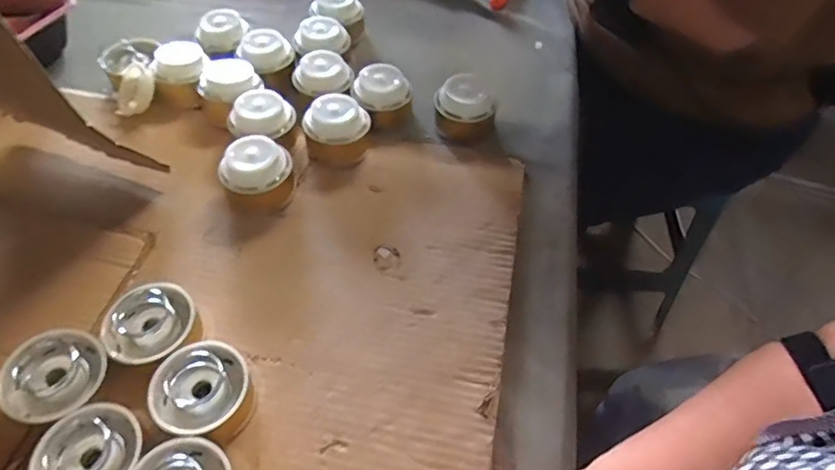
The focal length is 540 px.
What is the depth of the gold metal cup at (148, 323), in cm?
41.8
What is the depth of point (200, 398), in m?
0.371
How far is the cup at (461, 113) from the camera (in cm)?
56.8
